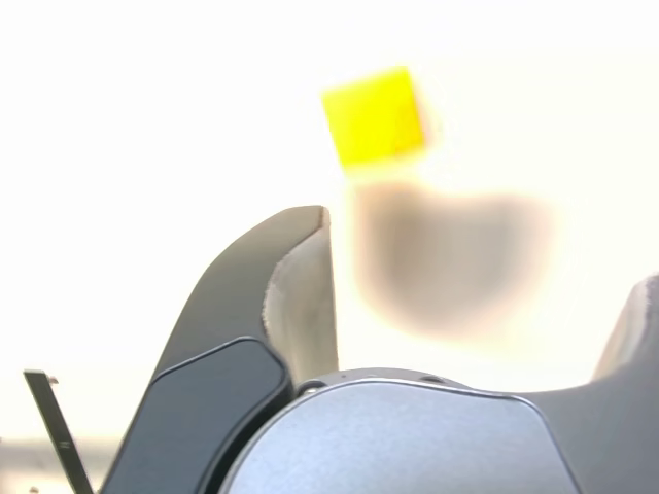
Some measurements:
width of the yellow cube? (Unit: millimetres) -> 47 mm.
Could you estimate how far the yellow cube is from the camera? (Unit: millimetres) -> 213 mm.
